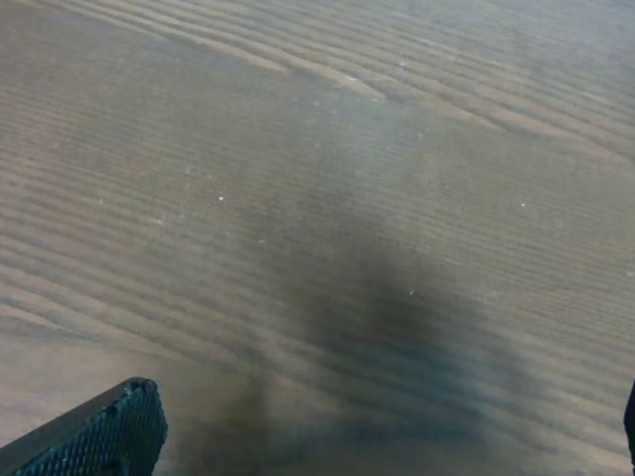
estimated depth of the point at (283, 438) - 190 mm.
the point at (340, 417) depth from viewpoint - 195 mm.
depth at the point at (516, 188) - 264 mm.
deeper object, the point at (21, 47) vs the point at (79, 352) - The point at (21, 47).
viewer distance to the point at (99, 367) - 202 mm.
